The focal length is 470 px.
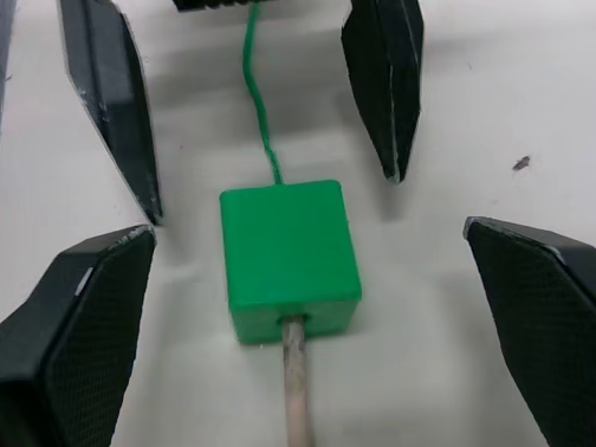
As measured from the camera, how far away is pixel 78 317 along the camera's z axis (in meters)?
0.063

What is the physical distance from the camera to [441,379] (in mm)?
116

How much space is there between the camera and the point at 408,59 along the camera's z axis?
120 mm

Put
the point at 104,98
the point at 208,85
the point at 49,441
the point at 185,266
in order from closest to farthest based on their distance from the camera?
1. the point at 49,441
2. the point at 104,98
3. the point at 185,266
4. the point at 208,85

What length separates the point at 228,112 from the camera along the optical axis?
0.158 metres

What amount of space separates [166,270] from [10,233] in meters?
0.051

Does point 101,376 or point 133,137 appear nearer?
point 101,376

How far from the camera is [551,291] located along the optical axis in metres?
0.077

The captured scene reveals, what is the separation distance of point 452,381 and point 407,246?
0.037 meters

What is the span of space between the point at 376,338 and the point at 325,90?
0.089m

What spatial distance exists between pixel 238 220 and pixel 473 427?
2.79 inches

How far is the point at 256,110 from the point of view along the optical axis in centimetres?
15.9

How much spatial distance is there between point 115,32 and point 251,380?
91 millimetres

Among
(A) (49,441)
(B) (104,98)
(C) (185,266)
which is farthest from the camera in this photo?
(C) (185,266)

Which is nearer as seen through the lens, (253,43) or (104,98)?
(104,98)

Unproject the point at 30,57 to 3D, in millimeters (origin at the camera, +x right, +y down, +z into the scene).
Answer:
(-106, -65, 172)

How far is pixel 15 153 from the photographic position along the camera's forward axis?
0.148 metres

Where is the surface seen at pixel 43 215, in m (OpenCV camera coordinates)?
(-0.078, -0.002, 0.136)

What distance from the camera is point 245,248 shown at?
0.103 metres

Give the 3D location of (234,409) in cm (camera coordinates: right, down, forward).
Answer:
(-1.5, 4.4, 11.1)

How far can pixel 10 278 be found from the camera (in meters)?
0.126
